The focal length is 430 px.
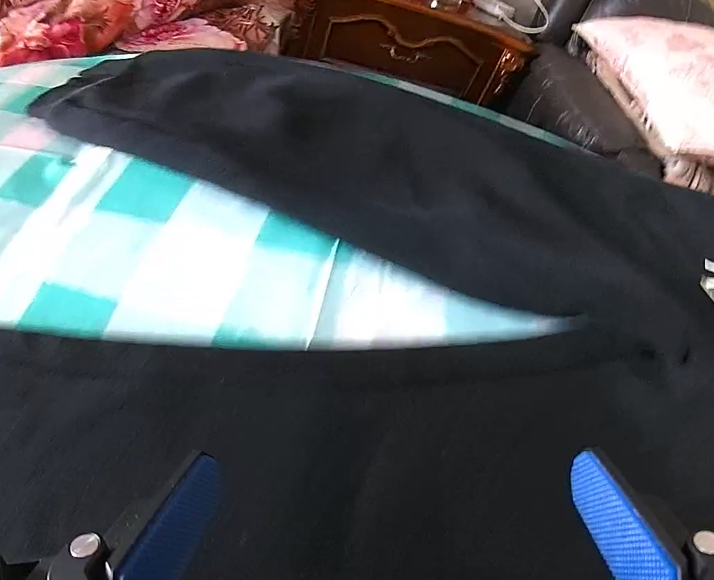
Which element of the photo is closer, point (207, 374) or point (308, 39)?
point (207, 374)

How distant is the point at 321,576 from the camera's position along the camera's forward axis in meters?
0.13

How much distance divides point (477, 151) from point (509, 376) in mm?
199

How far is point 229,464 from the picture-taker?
151 mm

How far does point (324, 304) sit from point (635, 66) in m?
0.82

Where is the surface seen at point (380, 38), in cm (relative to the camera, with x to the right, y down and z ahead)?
(4.0, -57.8, 85.5)

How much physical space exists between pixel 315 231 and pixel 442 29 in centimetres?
84.5

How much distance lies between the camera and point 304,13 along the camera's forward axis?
32.12 inches

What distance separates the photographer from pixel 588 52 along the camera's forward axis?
2.759 ft

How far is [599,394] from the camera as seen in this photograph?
20.2 centimetres

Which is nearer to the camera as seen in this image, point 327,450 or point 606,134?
point 327,450

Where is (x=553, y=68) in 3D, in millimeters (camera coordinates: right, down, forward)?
(408, -495, 768)

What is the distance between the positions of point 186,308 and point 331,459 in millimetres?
102

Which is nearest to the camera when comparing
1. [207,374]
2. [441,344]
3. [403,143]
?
[207,374]

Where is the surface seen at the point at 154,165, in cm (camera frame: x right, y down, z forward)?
(-13.9, -8.7, 26.1)

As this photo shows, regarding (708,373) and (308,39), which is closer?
(708,373)

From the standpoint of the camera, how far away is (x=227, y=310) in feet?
0.67

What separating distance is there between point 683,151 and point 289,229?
66.5 centimetres

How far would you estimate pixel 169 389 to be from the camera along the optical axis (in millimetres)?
164

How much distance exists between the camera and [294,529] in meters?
0.14

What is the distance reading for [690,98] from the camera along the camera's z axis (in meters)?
0.51

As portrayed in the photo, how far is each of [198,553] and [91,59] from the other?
0.51 m

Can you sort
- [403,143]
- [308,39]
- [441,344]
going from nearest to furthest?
[441,344] < [403,143] < [308,39]
